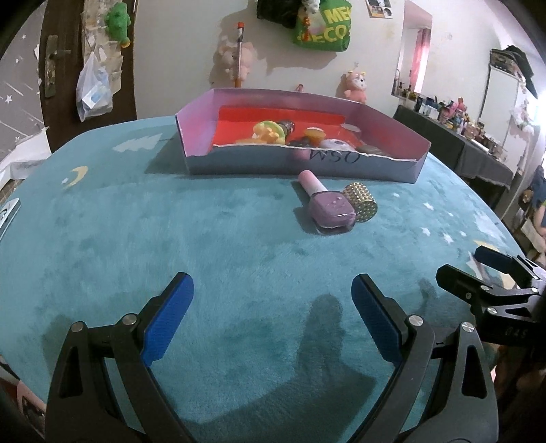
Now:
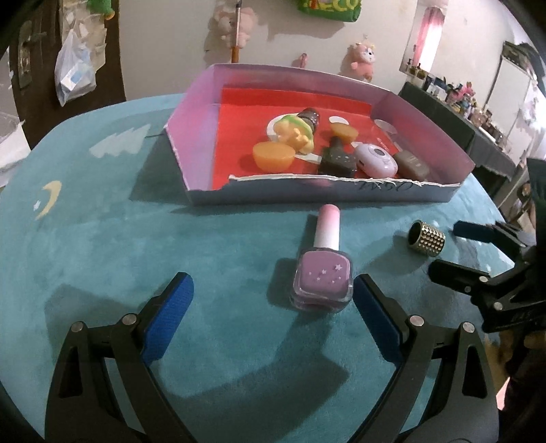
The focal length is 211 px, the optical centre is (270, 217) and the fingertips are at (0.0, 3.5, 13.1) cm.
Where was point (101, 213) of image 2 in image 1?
[121, 181]
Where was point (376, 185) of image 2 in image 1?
[323, 153]
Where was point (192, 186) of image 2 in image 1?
[189, 154]
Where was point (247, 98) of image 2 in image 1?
[240, 116]
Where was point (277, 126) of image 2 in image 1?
[256, 128]
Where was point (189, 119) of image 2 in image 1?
[192, 120]
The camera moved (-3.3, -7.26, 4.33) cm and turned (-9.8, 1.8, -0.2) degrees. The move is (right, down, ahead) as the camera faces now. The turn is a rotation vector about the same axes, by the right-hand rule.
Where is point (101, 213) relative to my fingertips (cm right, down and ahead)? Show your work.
Match in image 1: (121, 181)
Lens distortion: too large to triangulate
Depth by eye ≈ 14.1 cm
Right of the camera ≈ -14.8 cm
Down from the camera ≈ -0.3 cm
Offset = (right, down, depth) − fingertips = (-14.8, -0.3, 14.1) − (0.0, 3.5, 13.1) = (-14.8, -3.8, 1.0) cm
Between the fingers? no
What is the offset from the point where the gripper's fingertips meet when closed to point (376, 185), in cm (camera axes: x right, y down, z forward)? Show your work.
Match in image 1: (323, 153)
Lens distortion: large, but it mostly cancels out here
Without the rotation = (323, 153) rotated by (9.8, -1.8, 0.2) degrees = (320, 112)
Shift in y = 112 − 185 = -73 px
Pixels from centre = 112 − 217 = -105 px
Depth = (focal length × move down − pixels from centre × move ahead) ÷ shift = (211 × (-7.26) − (-105) × 4.33) ÷ (-73) = (-1531.86 − (-454.65)) ÷ (-73) = -1077.21 ÷ (-73) = 14.8 cm
Right of the camera ≈ 8.2 cm
Down from the camera ≈ -2.5 cm
Offset = (right, down, depth) − fingertips = (8.2, -2.5, 14.8) − (0.0, 3.5, 13.1) = (8.2, -6.0, 1.7) cm
Between the fingers? no
